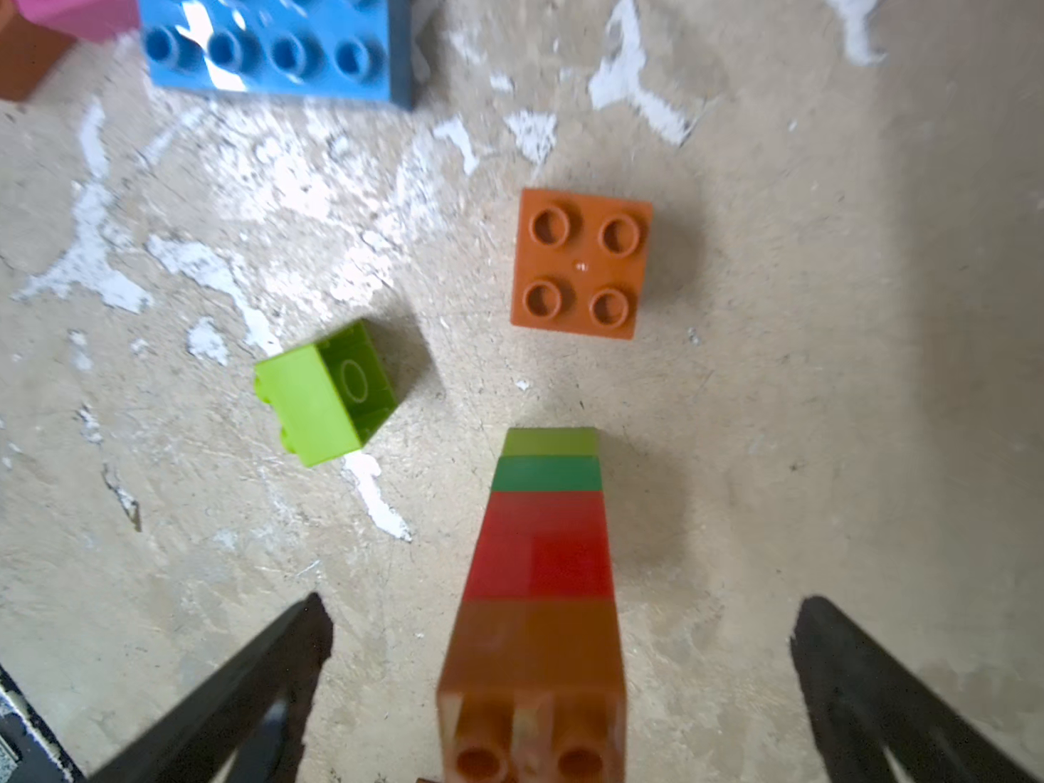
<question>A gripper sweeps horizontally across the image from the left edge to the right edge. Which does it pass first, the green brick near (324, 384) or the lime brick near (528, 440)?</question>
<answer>The green brick</answer>
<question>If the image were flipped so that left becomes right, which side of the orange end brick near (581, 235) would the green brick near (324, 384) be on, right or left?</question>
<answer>Right</answer>
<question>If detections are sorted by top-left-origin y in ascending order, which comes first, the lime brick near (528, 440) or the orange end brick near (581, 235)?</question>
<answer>The orange end brick</answer>
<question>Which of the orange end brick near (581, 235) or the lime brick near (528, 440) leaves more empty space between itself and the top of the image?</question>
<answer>The lime brick</answer>
